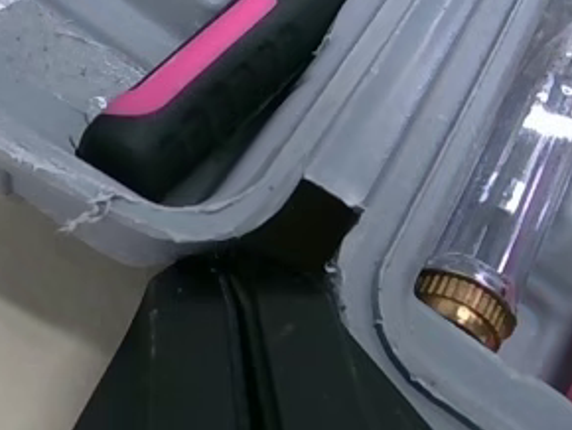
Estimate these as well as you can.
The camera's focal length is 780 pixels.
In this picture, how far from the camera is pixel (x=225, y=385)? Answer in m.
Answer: Estimated at 0.065m.
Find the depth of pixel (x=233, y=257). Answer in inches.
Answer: Pixel (x=233, y=257) sits about 3.2in away.
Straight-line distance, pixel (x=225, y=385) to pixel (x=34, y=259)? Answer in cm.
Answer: Approximately 4.1cm.
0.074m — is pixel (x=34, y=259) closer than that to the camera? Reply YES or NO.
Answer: NO
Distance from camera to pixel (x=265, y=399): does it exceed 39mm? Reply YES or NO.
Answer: YES
